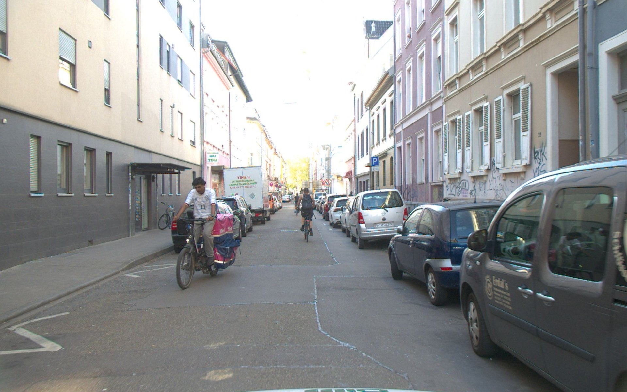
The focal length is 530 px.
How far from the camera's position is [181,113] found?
2866 cm

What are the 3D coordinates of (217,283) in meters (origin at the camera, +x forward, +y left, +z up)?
(9.49, 1.81, -1.55)

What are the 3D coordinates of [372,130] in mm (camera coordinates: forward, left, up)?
(40468, -4152, 4579)

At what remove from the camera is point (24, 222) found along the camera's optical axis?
12.1 metres

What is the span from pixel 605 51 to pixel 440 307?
219 inches

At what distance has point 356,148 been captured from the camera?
51097mm

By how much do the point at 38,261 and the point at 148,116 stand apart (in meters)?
10.7

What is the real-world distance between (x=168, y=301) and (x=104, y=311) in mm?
912

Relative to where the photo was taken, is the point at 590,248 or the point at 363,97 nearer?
the point at 590,248

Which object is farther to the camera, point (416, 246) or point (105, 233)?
point (105, 233)

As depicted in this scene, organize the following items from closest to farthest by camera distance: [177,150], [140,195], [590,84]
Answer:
[590,84] < [140,195] < [177,150]

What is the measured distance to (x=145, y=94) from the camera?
72.3 feet

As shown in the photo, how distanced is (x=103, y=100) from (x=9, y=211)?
6.53 meters

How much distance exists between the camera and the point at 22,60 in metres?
12.1

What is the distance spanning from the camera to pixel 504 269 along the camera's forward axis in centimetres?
440

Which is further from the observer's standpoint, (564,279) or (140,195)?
(140,195)

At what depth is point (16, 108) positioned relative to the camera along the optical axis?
466 inches

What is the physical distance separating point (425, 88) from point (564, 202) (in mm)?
20143

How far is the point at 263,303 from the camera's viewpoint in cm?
756

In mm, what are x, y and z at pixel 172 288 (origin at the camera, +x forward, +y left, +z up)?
(9349, 2598, -1622)

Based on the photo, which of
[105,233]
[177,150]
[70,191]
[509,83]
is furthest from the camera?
[177,150]

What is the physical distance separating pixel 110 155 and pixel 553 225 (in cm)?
1669

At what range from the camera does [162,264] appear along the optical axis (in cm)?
1317
